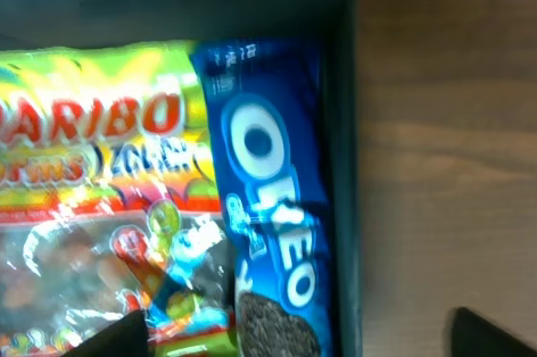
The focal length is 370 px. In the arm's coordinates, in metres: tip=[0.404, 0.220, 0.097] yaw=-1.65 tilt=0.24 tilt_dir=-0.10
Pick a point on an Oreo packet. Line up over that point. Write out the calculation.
Oreo packet: pixel (270, 262)
Going straight down, the gripper lands at: (294, 262)
Error right in the picture ≈ -0.010 m
Error up in the picture ≈ -0.001 m
Picture right, in the arm's axes = (cos(yaw), sin(yaw)) = (cos(-1.65), sin(-1.65)) = (-0.079, -0.997)
Picture up, in the arm's axes = (-sin(yaw), cos(yaw)) = (0.997, -0.079)
Move = error right × picture right + error up × picture up = -0.010 × (-0.079, -0.997) + (-0.001) × (0.997, -0.079) = (0.000, 0.010) m
Target = tip + move = (0.404, 0.220) + (0.000, 0.010) = (0.404, 0.230) m
Distance to move = √(0.000² + 0.010²) = 0.010 m
Lined up already (within 0.02 m)? 0.010 < 0.02, so yes
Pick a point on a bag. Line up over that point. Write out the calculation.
Bag: pixel (69, 205)
Going straight down, the gripper lands at: (294, 262)
Error right in the picture ≈ -0.105 m
Error up in the picture ≈ 0.018 m
Picture right, in the arm's axes = (cos(yaw), sin(yaw)) = (cos(-1.65), sin(-1.65)) = (-0.079, -0.997)
Picture up, in the arm's axes = (-sin(yaw), cos(yaw)) = (0.997, -0.079)
Move = error right × picture right + error up × picture up = -0.105 × (-0.079, -0.997) + 0.018 × (0.997, -0.079) = (0.026, 0.103) m
Target = tip + move = (0.404, 0.220) + (0.026, 0.103) = (0.430, 0.323) m
Distance to move = √(0.026² + 0.103²) = 0.106 m
Lined up already (within 0.02 m)? 0.106 ≥ 0.02, so no
